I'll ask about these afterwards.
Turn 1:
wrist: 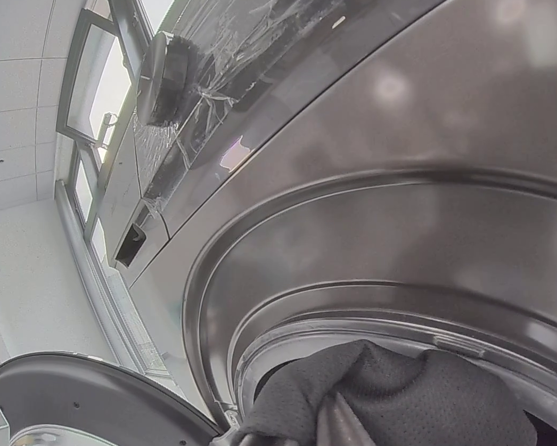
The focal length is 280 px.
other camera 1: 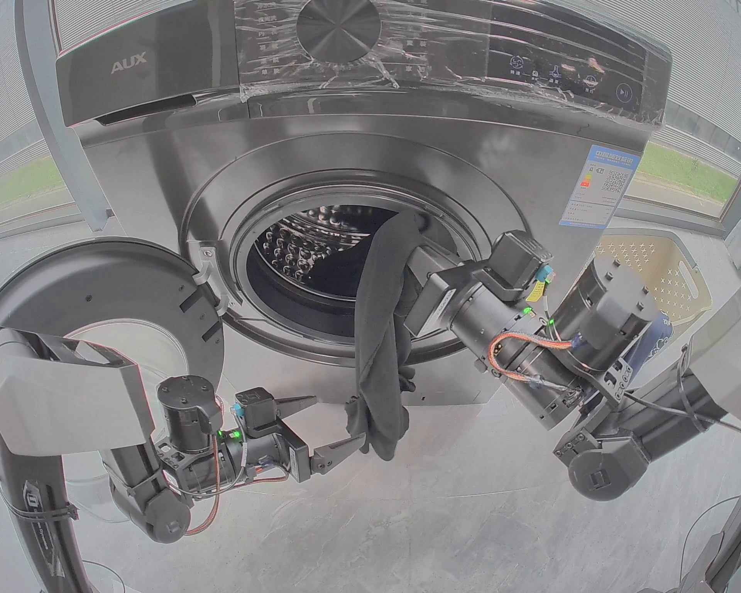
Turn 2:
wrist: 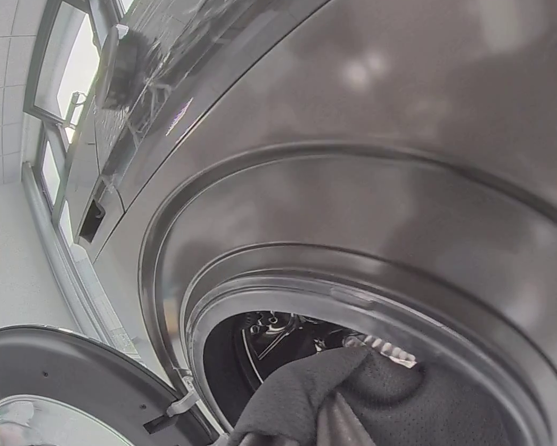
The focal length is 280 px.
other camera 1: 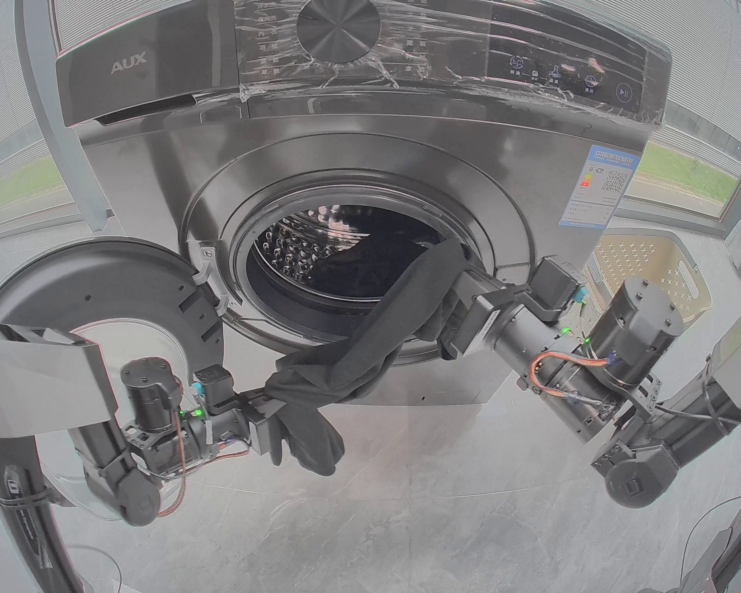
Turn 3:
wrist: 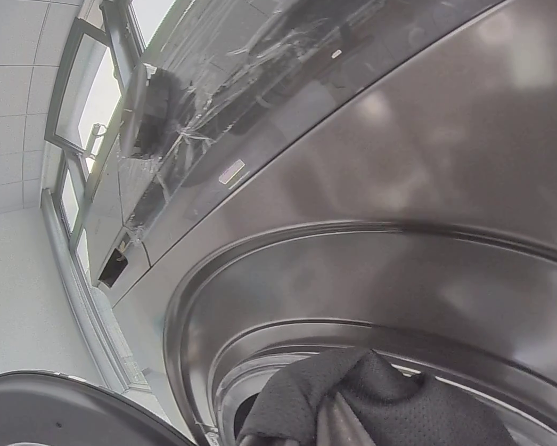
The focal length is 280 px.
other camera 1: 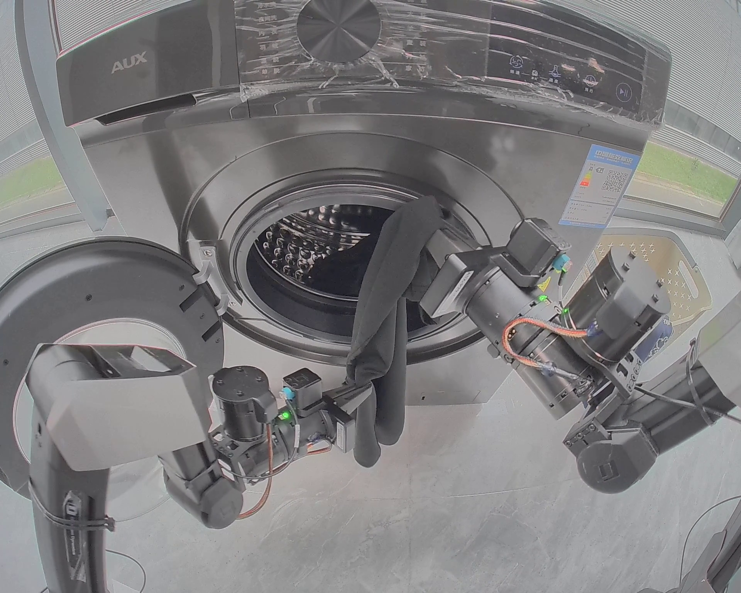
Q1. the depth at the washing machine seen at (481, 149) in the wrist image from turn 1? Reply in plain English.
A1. About 0.068 metres.

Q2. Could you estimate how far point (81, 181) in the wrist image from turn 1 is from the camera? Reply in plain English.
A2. Approximately 2.842 metres.

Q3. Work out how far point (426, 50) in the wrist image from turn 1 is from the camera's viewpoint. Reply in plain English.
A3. I'd say 0.070 metres.

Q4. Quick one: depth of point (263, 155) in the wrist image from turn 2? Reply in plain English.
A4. 0.125 metres from the camera.

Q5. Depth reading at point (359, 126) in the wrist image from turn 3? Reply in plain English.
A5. 0.087 metres.

